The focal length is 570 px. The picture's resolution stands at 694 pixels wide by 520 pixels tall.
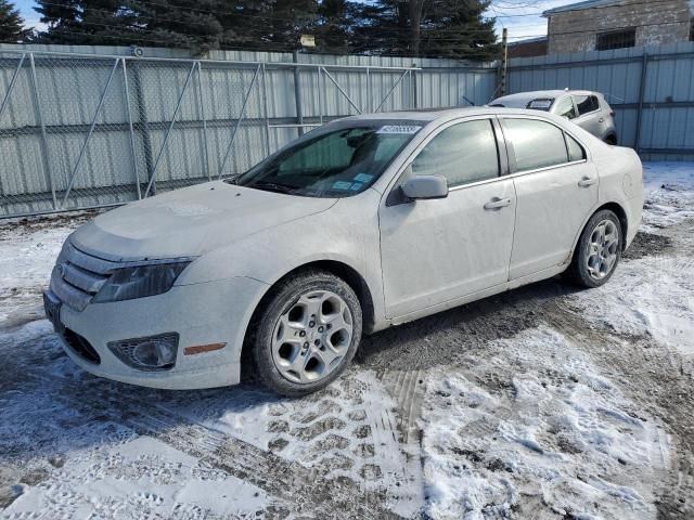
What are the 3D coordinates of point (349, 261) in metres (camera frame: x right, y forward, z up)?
(0.02, 3.30, -0.01)

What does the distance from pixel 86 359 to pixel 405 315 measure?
6.15ft

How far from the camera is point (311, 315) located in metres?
3.21

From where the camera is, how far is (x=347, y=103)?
13484mm

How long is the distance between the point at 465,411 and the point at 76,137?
8971mm

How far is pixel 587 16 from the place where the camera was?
21.7 meters

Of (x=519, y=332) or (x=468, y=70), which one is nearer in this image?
(x=519, y=332)

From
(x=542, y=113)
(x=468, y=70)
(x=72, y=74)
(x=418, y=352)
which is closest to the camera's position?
(x=418, y=352)

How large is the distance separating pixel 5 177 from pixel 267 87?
5.30 meters

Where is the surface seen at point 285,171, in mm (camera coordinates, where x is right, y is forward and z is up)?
(-440, 4105, 635)

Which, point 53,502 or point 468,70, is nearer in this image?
point 53,502

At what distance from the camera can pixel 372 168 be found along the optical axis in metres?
3.65

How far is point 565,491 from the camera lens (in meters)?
2.48

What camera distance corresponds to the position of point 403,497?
97.1 inches

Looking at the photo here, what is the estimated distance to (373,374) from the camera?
3.59 m

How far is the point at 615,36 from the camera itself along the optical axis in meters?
21.5

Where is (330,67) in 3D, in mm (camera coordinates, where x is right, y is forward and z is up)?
(-374, 12719, 4283)

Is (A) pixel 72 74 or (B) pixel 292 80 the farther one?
(B) pixel 292 80

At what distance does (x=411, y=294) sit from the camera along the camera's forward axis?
3.63 meters

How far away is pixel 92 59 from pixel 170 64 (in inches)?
57.2

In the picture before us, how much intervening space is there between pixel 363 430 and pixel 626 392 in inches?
61.2

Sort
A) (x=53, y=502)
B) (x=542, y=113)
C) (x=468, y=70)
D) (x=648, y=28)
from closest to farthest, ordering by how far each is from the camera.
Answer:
(x=53, y=502), (x=542, y=113), (x=468, y=70), (x=648, y=28)

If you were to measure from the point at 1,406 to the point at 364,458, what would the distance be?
2124mm
